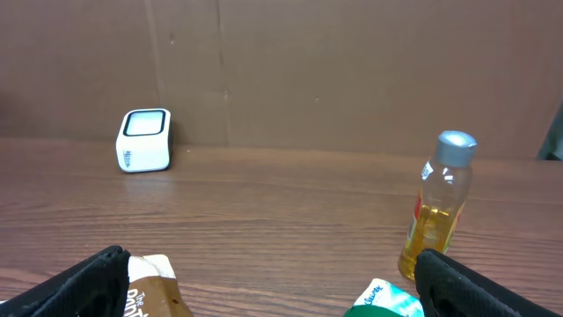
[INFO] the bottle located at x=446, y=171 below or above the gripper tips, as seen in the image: above
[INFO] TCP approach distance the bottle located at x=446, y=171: 16 cm
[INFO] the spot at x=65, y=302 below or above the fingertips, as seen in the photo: below
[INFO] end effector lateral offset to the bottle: 15 cm right
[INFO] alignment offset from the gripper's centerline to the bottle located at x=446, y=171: 15 cm right and 5 cm down
